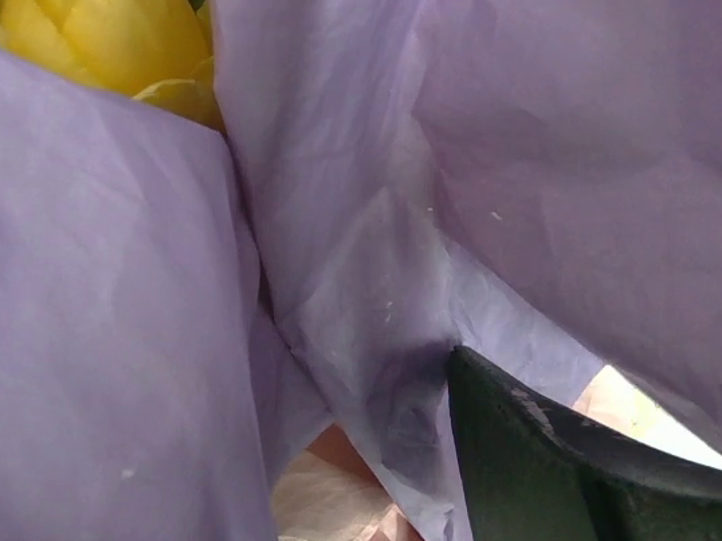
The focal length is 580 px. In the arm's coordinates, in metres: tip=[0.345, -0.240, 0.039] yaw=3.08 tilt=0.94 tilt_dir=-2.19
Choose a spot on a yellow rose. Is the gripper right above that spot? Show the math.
Yellow rose: pixel (99, 19)
Going straight down, the gripper lands at: (314, 361)
Error right in the picture ≈ -0.053 m
Error up in the picture ≈ 0.072 m
Picture right, in the arm's axes = (cos(yaw), sin(yaw)) = (cos(3.08), sin(3.08)) = (-0.998, 0.062)
Picture up, in the arm's axes = (-sin(yaw), cos(yaw)) = (-0.062, -0.998)
Move = error right × picture right + error up × picture up = -0.053 × (-0.998, 0.062) + 0.072 × (-0.062, -0.998) = (0.048, -0.075) m
New position = tip + move = (0.345, -0.240) + (0.048, -0.075) = (0.393, -0.315) m
Length of the move = √(0.048² + (-0.075)²) = 0.089 m
Lined up (within 0.02 m)? 0.089 ≥ 0.02, so no
